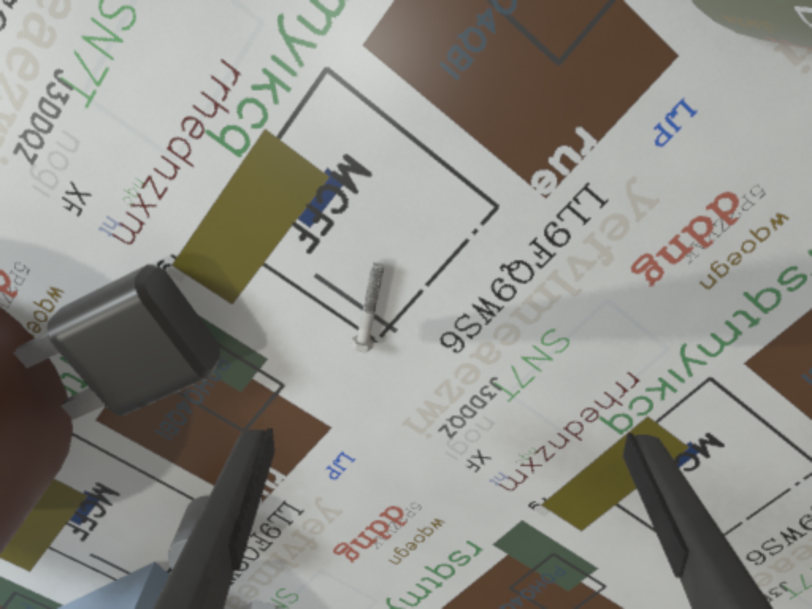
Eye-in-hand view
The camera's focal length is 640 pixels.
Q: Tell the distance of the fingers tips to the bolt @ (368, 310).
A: 2.0 inches
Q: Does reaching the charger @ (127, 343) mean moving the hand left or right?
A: left
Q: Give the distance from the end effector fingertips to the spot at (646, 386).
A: 3.4 inches
